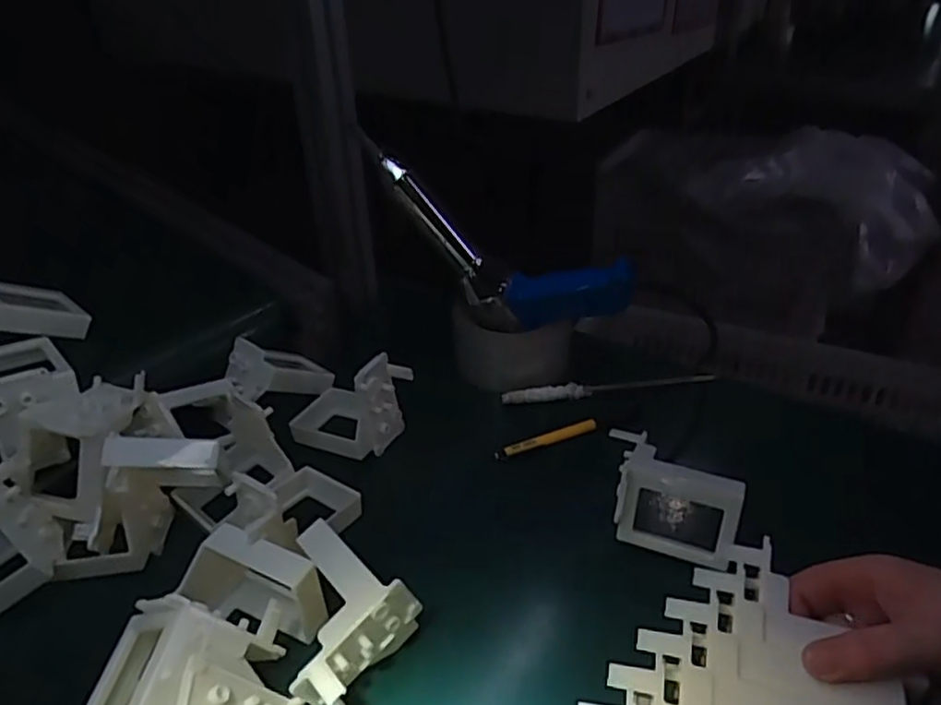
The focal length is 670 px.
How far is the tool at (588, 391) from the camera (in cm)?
59.2
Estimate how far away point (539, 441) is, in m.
0.538
